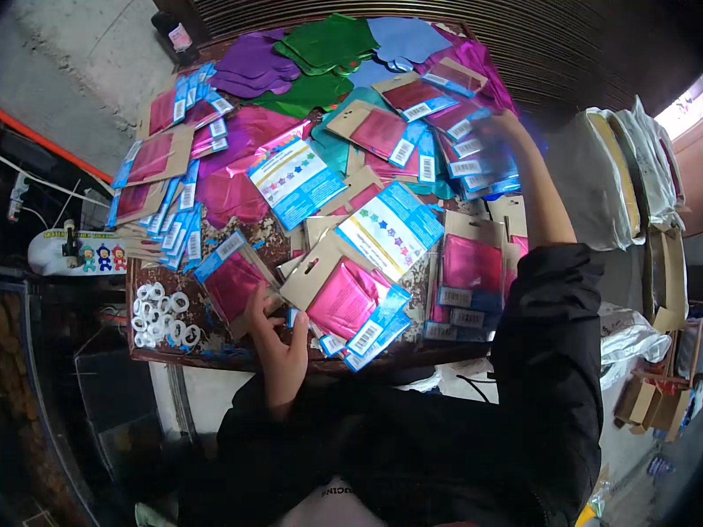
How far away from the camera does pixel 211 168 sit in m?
0.443

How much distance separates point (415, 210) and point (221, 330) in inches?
14.93

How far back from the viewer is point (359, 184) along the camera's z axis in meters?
0.434

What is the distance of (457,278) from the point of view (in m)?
0.395

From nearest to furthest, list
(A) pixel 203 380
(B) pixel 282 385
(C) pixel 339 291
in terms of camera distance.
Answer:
(B) pixel 282 385, (C) pixel 339 291, (A) pixel 203 380

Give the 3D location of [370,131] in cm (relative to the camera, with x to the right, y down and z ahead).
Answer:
(3.6, -23.3, 43.7)

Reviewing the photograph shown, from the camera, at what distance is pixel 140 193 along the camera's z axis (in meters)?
0.344

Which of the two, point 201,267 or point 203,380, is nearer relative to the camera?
point 201,267

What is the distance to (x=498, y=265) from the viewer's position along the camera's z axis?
399 mm

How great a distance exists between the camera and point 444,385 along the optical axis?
1.045m

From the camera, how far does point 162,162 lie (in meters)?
0.345

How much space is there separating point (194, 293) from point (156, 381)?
3.063 ft

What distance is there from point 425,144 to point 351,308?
316 mm

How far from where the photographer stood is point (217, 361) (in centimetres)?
40.5

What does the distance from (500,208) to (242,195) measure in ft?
1.523

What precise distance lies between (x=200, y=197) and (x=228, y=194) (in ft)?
0.197

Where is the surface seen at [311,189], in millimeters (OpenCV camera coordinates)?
(-63, -118, 418)

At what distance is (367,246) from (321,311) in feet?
0.374

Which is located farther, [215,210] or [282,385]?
[215,210]

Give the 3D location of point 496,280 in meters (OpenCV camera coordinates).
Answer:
(0.234, 0.028, 0.393)

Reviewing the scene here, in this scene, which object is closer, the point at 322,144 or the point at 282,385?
the point at 282,385

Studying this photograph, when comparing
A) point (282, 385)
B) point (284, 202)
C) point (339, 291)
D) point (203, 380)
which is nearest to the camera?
point (282, 385)

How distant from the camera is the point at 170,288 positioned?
42.9 centimetres
